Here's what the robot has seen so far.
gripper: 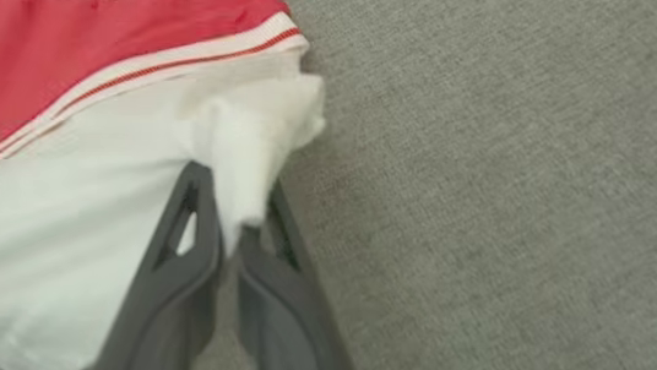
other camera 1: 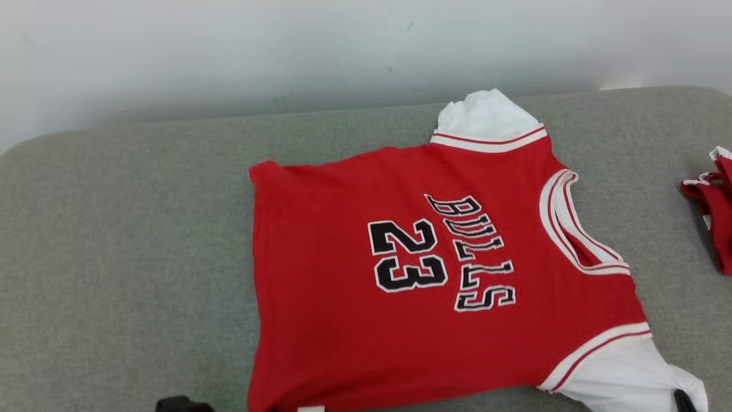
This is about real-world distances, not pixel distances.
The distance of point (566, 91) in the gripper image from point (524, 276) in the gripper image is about 5.4 cm.
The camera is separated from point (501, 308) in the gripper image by 16.1 cm.
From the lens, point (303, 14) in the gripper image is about 21.3 cm away.
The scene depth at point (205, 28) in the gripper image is 19.0 cm.
